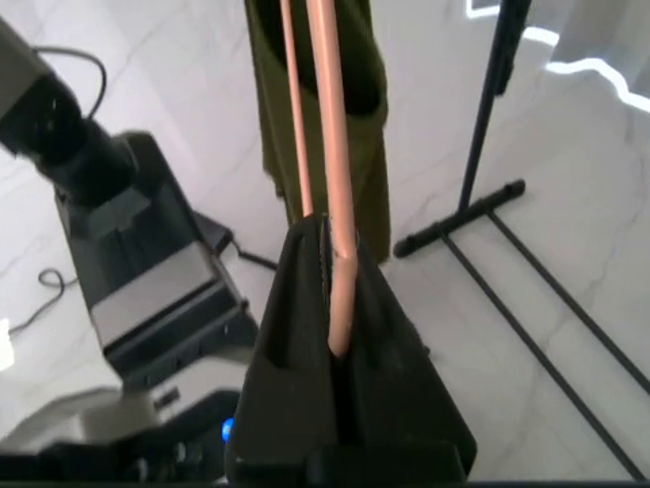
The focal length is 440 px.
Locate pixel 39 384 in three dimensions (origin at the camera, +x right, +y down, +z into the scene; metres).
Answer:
(-0.815, 0.402, 1.167)

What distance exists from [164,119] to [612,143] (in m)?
1.454

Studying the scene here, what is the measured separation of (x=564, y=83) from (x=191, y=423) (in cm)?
149.2

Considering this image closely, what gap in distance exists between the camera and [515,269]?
1156 millimetres

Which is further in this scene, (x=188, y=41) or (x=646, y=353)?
(x=188, y=41)

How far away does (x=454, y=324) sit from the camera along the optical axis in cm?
110.7

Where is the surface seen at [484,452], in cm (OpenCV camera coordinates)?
(34.0, 44.8, 96.7)

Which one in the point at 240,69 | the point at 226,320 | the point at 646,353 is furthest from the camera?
the point at 240,69

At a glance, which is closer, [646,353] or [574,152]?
[646,353]

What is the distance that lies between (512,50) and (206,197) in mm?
955

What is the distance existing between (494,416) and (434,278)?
35.2cm

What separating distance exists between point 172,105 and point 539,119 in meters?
1.262

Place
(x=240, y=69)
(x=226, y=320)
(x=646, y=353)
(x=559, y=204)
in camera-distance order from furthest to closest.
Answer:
(x=240, y=69) → (x=559, y=204) → (x=646, y=353) → (x=226, y=320)

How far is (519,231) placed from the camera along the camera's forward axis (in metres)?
1.208

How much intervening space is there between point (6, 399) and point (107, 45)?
5.073 feet

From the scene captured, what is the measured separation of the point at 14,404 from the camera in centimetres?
115.1

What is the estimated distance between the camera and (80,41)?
1.970 metres

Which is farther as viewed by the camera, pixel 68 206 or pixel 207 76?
pixel 207 76

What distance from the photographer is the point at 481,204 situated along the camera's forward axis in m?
1.225

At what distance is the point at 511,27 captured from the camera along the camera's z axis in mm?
730

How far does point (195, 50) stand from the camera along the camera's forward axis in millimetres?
1753

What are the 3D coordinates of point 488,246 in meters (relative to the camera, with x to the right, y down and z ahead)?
(0.427, 0.005, 1.195)

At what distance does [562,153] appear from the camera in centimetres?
130.1
